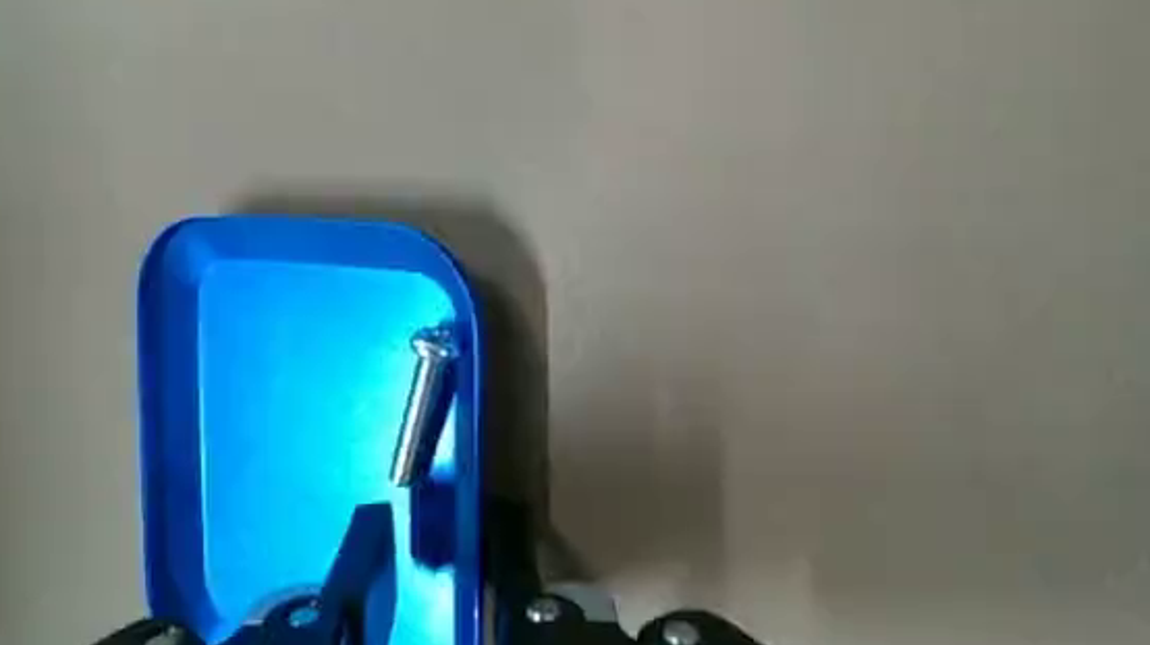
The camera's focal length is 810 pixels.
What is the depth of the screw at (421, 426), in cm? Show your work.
True span ≈ 3.1 cm
Edge pixels: (412, 482), (438, 327)
Apparent span = √((438 - 412)² + (482 - 327)²) = 157 px
Depth = focal length · true span / apparent span = 810 · 3.1 / 157 = 16.0 cm
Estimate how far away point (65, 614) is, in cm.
22.8
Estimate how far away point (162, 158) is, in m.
0.197
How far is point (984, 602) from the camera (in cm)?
12.3
